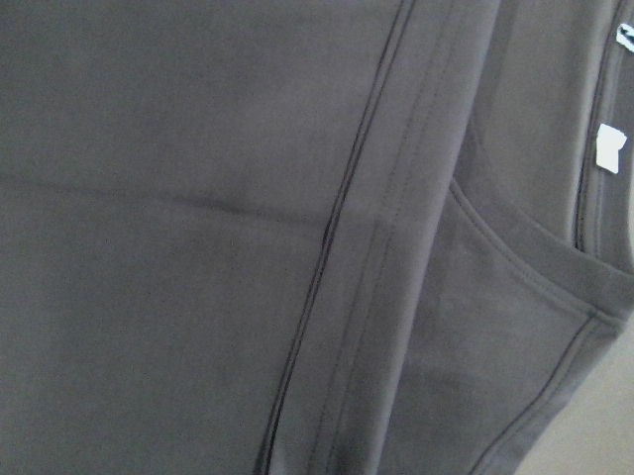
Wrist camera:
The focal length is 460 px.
Guess how far point 603,314 is from the lens. I need it in inches. A rough figure will do. -> About 7 inches.
Of point 421,145 and point 96,439, which sits deeper in the scene? -> Point 421,145.
How far into the scene is point 318,69, counting from the camera? I need it in inches. A rough figure will do. -> About 7 inches.
Estimate how far from the lens point 466,296 is. I need it in inches. A rough figure will do. -> About 7 inches.
Give the depth of point 115,356 relative to the camera. I need it in inches. A rough figure will do. -> About 6 inches.
